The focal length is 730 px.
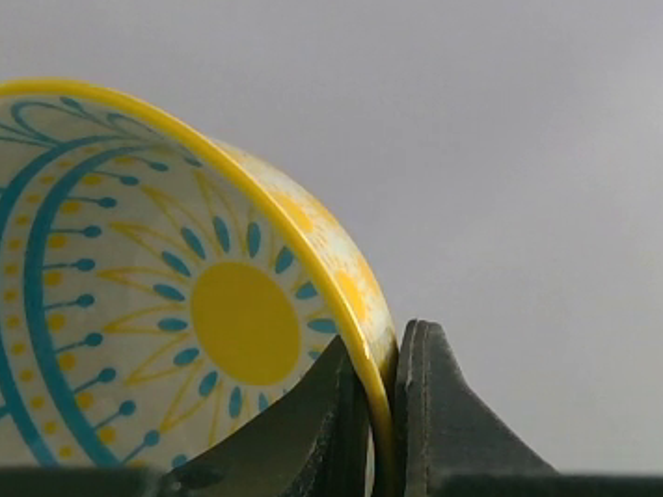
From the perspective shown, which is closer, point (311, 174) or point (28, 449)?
point (28, 449)

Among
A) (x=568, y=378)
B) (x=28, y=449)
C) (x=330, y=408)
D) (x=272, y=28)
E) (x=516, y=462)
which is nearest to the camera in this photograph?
(x=516, y=462)

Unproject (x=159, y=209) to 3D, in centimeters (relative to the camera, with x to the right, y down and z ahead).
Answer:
(-3.8, -0.9, 17.0)

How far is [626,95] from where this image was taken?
0.497 metres

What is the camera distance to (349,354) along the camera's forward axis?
0.116 metres

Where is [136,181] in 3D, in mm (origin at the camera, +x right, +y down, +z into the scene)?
(-42, -15, 165)

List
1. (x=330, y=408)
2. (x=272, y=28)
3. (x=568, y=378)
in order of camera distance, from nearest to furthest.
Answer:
1. (x=330, y=408)
2. (x=272, y=28)
3. (x=568, y=378)

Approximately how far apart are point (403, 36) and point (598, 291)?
0.780 ft

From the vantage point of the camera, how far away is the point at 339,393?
103 mm

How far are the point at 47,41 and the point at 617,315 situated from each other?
440 millimetres

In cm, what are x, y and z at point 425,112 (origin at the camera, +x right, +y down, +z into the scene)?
(6.5, -9.4, 50.0)

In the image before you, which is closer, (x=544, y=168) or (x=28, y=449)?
(x=28, y=449)

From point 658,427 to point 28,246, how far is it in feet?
1.762

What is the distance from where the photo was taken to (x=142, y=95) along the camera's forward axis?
49.3cm

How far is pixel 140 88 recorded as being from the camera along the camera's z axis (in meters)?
0.492

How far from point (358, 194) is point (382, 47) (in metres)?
0.101

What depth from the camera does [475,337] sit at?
54.3cm

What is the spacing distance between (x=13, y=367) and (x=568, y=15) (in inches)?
16.87

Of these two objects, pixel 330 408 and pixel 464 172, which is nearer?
pixel 330 408

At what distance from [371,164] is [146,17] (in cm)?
17.2

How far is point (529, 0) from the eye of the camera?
1.580 ft

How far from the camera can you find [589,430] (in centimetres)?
56.7

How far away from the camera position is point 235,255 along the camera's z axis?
0.171 metres
